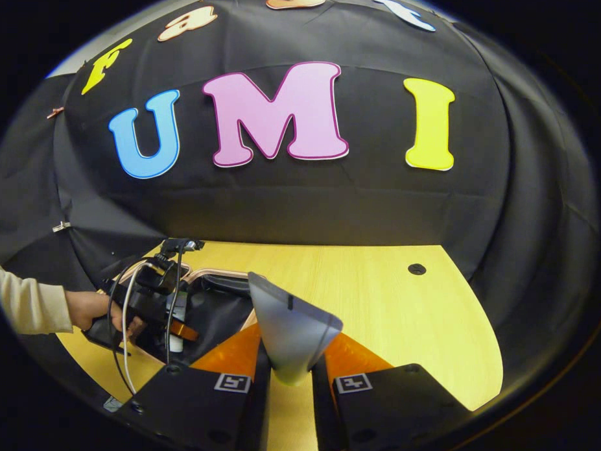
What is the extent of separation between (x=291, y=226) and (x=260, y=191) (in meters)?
0.157

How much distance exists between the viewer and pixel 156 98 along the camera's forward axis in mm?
400

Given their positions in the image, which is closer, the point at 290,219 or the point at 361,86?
the point at 361,86

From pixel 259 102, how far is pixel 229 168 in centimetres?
22.5

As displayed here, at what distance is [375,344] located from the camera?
0.324 metres

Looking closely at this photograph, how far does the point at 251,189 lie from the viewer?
1.915ft

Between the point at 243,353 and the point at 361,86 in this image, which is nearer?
the point at 243,353

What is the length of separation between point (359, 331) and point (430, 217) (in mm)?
453

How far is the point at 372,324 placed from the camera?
37.6 centimetres

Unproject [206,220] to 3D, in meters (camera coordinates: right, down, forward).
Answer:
(-0.328, -0.020, 0.676)

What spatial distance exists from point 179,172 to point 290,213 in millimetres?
385

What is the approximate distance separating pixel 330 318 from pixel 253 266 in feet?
1.907

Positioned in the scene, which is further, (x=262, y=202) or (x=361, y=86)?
(x=262, y=202)

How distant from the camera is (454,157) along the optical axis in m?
0.455

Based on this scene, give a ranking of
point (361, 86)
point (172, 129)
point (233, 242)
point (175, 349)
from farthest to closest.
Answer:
point (233, 242), point (172, 129), point (361, 86), point (175, 349)

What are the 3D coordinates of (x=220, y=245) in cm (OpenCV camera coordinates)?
(-30.2, 8.6, 74.7)

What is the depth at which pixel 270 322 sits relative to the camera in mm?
80

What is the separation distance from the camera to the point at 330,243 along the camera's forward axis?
0.677 m

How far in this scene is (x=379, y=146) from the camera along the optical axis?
1.565ft

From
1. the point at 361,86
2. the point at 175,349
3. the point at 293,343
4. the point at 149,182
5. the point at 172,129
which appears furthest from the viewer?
the point at 149,182

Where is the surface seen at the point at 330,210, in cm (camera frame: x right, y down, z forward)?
(8.8, -5.0, 60.4)

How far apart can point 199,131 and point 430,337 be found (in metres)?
0.803

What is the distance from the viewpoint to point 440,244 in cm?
62.7
